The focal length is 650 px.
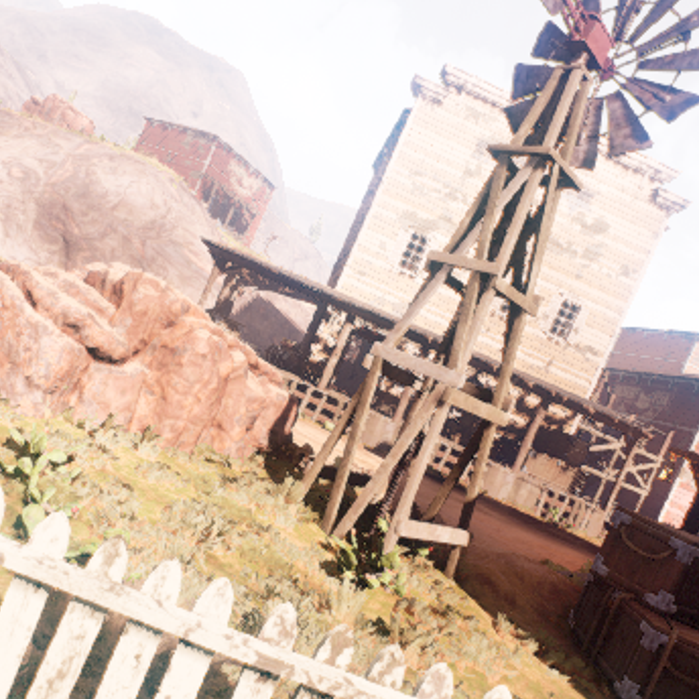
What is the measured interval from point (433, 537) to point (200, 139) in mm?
50559

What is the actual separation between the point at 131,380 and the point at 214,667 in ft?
17.1

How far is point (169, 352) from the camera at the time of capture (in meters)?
8.63

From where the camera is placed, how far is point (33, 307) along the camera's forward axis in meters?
7.61

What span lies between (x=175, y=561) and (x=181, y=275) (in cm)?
3324

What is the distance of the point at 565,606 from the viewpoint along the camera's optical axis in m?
9.31

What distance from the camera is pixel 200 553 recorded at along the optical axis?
212 inches

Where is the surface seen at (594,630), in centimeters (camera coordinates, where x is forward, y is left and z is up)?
(785, -287, -335)

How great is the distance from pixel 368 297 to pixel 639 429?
9635 mm

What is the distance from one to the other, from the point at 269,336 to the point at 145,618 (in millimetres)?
36848

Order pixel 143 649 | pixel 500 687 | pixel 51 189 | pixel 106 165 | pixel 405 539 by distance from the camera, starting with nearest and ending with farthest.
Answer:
pixel 143 649 < pixel 500 687 < pixel 405 539 < pixel 51 189 < pixel 106 165

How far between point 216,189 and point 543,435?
39342mm

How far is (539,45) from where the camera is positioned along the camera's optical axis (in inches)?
394

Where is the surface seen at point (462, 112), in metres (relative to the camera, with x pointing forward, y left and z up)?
(23.57, -3.87, 8.33)

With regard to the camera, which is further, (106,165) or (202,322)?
(106,165)

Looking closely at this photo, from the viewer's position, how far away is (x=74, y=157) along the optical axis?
34233 millimetres

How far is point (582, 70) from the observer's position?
8.45 m

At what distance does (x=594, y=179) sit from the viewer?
24191mm

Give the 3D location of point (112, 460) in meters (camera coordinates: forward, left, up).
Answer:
(7.03, 2.66, -1.23)

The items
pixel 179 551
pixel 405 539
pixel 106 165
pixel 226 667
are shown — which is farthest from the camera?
pixel 106 165

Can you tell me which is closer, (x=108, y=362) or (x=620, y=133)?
(x=108, y=362)

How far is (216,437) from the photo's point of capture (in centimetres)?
939

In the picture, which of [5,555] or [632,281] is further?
[632,281]
